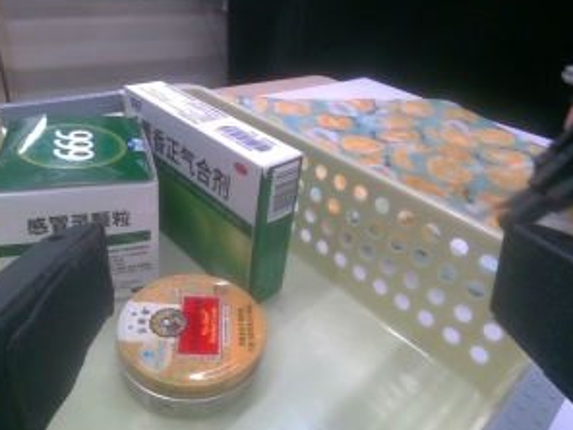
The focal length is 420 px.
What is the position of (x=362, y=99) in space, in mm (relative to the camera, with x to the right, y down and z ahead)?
(109, -167, 614)

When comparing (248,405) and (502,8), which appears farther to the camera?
(502,8)

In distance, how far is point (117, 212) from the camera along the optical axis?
20.3cm

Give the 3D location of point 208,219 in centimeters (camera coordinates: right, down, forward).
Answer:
(-4.6, 0.3, 24.2)

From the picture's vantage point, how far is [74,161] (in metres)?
0.204

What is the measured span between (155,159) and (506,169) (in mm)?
377

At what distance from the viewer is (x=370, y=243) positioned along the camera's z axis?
24.4 centimetres

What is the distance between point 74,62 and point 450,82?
1.236 meters

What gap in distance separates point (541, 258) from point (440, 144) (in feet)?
1.482

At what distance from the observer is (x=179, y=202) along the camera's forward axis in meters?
0.261

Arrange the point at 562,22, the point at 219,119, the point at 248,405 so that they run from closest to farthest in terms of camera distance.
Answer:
1. the point at 248,405
2. the point at 219,119
3. the point at 562,22

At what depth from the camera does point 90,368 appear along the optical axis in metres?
0.195

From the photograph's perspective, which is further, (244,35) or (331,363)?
(244,35)

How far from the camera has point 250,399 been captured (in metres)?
0.197

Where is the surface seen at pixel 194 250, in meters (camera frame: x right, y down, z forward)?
(-0.060, 0.023, 0.267)

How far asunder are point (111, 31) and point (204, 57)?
16.94 inches

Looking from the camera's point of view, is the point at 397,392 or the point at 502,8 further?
the point at 502,8

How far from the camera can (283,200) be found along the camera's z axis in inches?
8.54

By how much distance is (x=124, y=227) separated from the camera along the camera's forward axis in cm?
20.9

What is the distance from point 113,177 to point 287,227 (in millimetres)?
94

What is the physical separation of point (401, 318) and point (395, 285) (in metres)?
0.019

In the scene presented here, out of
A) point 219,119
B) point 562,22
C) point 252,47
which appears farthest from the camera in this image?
point 252,47

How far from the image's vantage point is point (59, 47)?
1.367 metres
